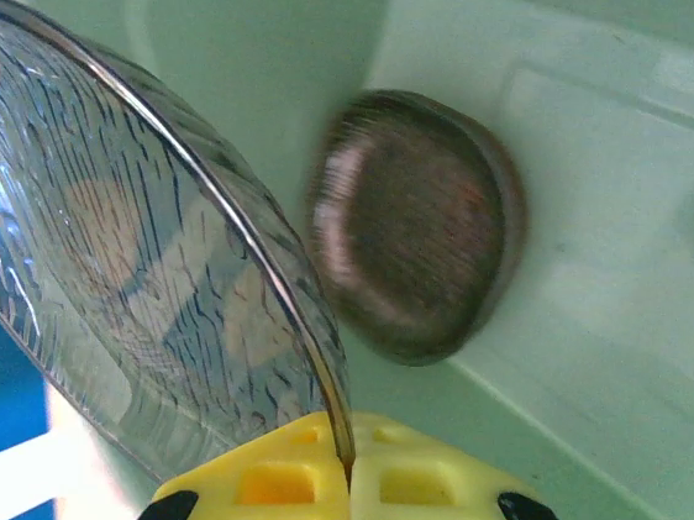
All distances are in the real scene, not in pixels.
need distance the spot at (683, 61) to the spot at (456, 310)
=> 0.156 metres
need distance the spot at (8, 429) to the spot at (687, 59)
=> 0.654 metres
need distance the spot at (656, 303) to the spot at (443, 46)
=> 0.172 metres
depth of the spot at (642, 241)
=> 0.225 metres
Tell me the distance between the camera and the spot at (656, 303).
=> 0.226 metres
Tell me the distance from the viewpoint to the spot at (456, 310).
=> 0.280 metres
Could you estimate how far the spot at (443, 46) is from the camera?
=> 0.272 metres
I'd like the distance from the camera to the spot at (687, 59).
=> 0.201 metres
